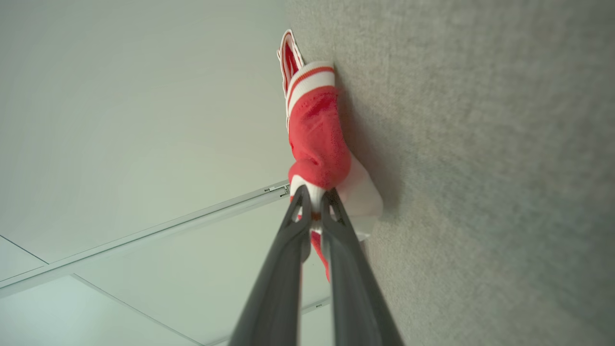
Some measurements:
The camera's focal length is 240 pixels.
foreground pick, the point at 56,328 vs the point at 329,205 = point at 329,205
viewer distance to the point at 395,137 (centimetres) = 9.4
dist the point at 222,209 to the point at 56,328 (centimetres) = 83.7
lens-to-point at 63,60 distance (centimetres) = 41.8
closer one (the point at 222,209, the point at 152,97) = point at 152,97
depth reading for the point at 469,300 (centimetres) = 9.0
